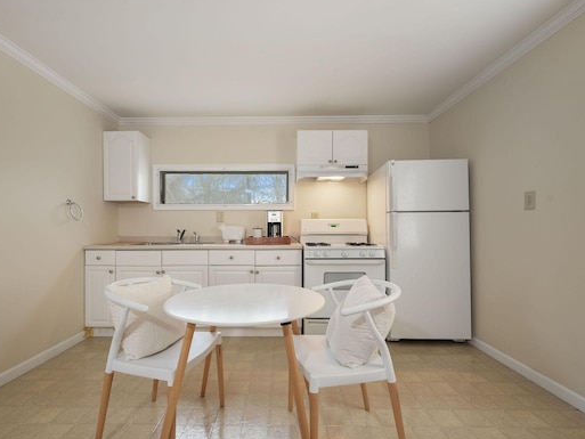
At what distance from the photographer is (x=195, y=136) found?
145 inches

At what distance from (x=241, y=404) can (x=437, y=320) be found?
197 cm

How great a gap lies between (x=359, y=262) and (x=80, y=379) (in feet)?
8.09

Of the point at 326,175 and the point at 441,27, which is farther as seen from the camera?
the point at 326,175

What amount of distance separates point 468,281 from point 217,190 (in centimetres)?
281

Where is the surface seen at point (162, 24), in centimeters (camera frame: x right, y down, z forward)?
(-85, -126, 200)

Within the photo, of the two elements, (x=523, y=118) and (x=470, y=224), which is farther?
(x=470, y=224)

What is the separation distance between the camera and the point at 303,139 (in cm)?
341

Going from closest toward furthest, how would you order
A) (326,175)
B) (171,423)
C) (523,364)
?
(171,423) < (523,364) < (326,175)

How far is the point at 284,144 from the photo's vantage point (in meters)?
3.73

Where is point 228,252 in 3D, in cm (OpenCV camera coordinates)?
(-65, 33, 306)

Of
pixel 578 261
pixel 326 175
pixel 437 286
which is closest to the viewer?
pixel 578 261

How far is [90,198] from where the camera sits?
10.1ft

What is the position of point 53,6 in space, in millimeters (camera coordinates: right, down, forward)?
(-1437, -1274, 1808)

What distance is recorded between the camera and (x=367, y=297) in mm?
1459

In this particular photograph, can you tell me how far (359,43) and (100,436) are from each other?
283cm

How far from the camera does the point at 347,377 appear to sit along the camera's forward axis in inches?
52.7

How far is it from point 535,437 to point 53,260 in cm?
352

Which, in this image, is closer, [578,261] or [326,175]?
[578,261]

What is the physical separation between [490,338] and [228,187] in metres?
3.02

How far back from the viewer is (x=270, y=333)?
3076mm

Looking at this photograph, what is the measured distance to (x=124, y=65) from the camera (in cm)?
248

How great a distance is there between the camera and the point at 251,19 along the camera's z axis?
199cm
